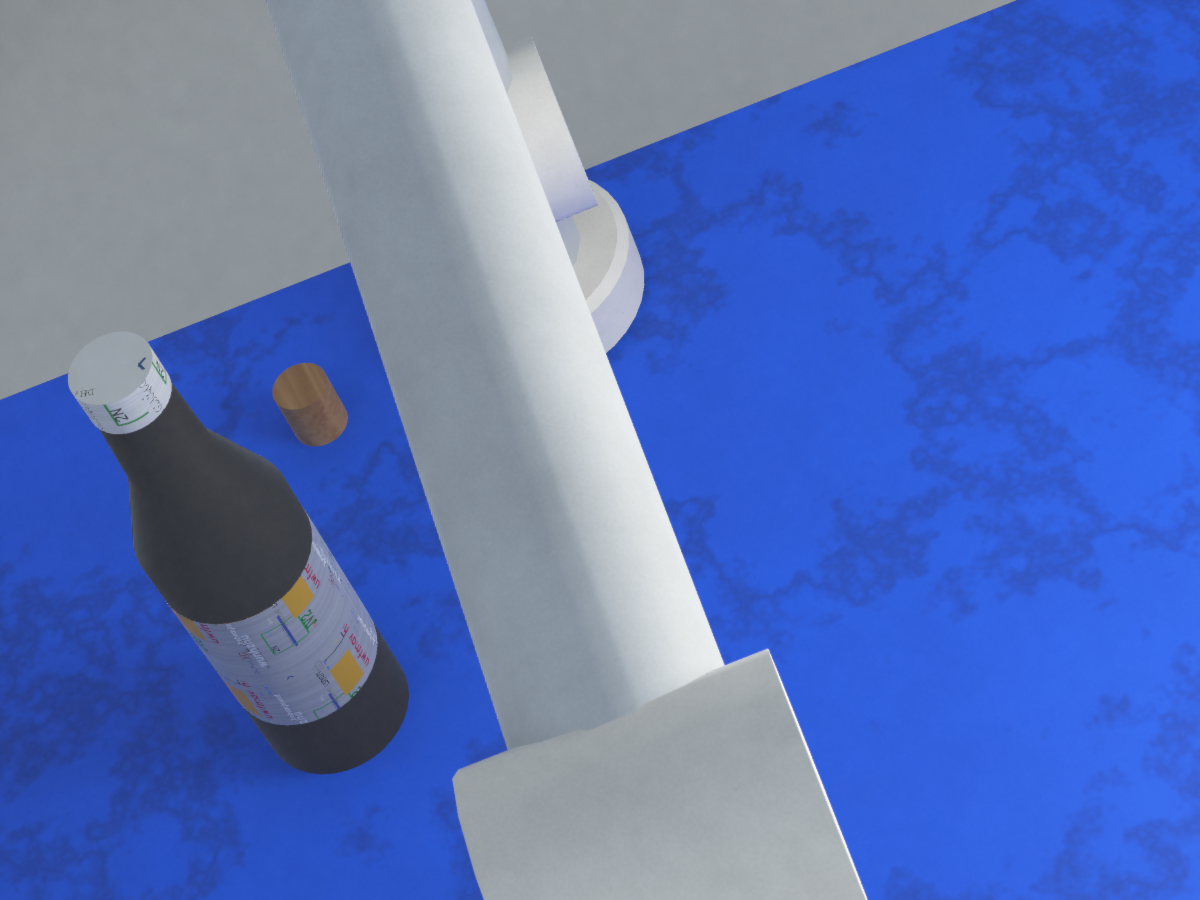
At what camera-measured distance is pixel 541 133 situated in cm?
108.9

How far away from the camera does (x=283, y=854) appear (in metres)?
1.077

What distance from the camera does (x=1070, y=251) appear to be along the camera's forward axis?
3.757ft

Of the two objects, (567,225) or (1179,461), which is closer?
(1179,461)

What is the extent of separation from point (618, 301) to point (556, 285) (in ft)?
1.435

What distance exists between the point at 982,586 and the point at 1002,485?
0.046 meters

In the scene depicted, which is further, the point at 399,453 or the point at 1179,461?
the point at 399,453

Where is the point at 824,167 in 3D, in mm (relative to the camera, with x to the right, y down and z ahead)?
(97, -122, 1204)

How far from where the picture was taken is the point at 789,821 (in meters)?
0.617

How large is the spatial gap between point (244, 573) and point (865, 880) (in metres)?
0.249

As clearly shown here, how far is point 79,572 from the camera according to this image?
46.54 inches

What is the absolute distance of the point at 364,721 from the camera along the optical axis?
107.5cm

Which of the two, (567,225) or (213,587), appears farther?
(567,225)

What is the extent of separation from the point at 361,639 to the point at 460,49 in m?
0.342

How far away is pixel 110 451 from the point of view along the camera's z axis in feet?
3.990

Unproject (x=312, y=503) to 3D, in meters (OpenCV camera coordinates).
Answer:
(-0.120, 0.022, 1.171)

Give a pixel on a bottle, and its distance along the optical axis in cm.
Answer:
(243, 568), 98.1 cm

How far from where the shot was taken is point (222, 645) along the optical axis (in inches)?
40.00
